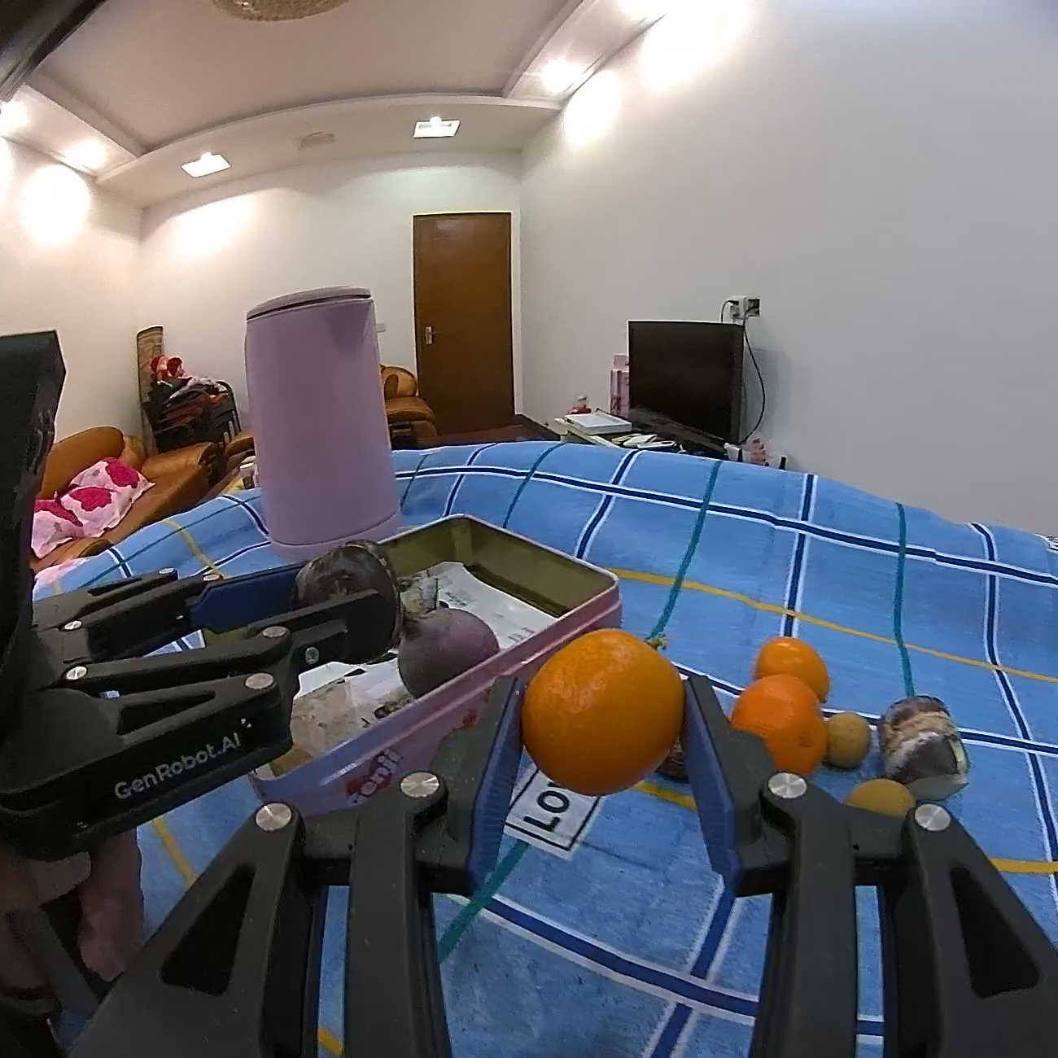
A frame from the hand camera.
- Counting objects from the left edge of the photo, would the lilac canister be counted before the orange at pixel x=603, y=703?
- Yes.
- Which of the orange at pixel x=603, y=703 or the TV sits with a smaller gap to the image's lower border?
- The orange.
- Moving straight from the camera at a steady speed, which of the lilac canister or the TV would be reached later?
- The TV.
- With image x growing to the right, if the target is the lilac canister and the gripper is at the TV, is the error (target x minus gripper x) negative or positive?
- Negative.
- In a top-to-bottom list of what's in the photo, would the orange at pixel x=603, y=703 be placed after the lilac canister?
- Yes.
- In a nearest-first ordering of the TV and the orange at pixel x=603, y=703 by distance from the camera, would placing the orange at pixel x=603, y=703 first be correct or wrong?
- Correct.
